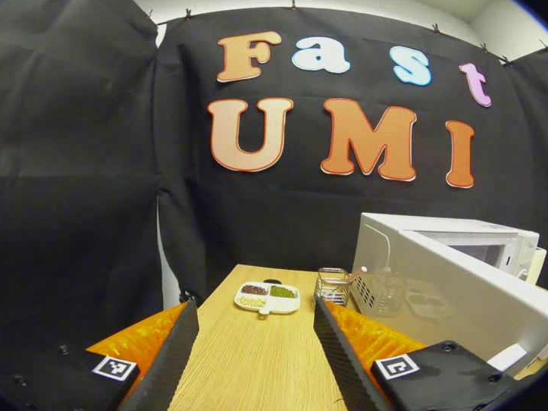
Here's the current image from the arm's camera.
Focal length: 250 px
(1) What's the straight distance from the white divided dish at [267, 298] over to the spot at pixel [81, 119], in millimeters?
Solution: 768 mm
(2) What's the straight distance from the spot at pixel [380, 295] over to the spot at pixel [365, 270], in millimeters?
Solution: 77 mm
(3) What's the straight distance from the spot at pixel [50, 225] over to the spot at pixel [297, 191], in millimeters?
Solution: 786 mm
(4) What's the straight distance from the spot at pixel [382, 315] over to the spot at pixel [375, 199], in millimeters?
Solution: 551 mm
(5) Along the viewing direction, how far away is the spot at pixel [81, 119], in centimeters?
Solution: 49.0 cm
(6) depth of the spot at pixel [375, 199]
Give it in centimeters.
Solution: 83.5 cm
